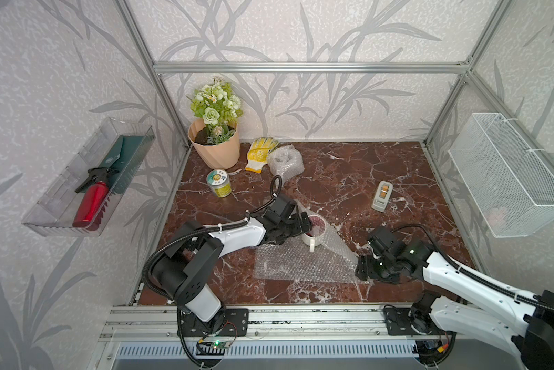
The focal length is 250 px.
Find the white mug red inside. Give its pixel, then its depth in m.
(313, 237), 0.834 m
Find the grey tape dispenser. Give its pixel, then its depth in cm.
(380, 201), 98.3 cm
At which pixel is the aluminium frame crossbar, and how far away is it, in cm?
(158, 67), 94.3 cm
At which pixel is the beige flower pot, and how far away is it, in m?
(222, 155), 1.017 m
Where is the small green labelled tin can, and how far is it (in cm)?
(219, 182), 97.8 cm
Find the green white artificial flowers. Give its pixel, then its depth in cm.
(214, 102), 95.1 cm
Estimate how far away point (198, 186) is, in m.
1.072
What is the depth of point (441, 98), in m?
1.089
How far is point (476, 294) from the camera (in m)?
0.480
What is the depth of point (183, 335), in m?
0.727
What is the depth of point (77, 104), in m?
0.659
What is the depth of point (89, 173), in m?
0.681
